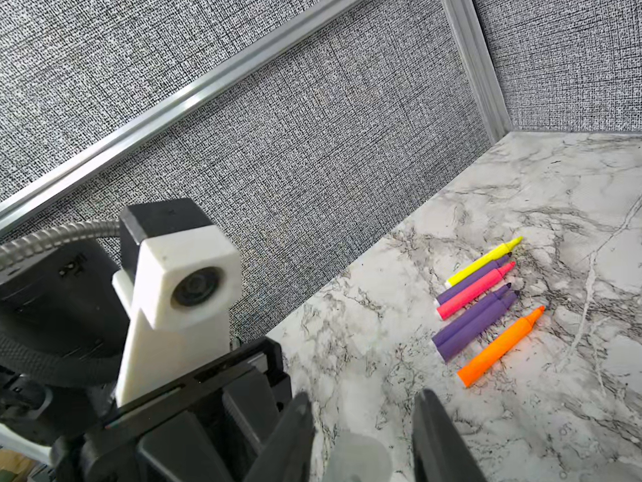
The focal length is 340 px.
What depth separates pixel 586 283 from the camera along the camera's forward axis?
0.34 m

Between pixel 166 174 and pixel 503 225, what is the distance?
56.0cm

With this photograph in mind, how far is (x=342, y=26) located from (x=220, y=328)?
61.3 centimetres

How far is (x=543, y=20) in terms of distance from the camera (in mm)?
543

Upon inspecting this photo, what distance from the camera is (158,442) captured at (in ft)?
0.48

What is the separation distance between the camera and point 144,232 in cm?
13.4

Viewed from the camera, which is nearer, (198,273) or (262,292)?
(198,273)

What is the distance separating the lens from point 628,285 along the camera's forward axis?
1.015 ft

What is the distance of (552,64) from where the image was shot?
568 millimetres

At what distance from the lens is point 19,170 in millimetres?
562

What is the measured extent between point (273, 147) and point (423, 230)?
31.3 centimetres

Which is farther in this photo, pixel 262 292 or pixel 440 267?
pixel 262 292

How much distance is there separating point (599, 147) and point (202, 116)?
65.7cm

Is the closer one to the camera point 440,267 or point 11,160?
point 440,267

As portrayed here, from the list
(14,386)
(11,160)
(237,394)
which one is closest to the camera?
(237,394)

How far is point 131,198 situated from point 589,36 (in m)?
0.80

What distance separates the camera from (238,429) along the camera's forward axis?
15.6 cm

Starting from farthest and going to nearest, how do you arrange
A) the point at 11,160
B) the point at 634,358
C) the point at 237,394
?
the point at 11,160 > the point at 634,358 > the point at 237,394

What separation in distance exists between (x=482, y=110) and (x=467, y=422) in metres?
0.65

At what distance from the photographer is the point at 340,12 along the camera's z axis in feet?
1.95

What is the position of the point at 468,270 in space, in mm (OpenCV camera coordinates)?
(204, 37, 445)

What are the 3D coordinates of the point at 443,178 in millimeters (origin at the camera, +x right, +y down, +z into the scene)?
(288, -138, 755)

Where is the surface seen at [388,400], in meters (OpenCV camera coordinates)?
(0.080, 0.170, 0.391)
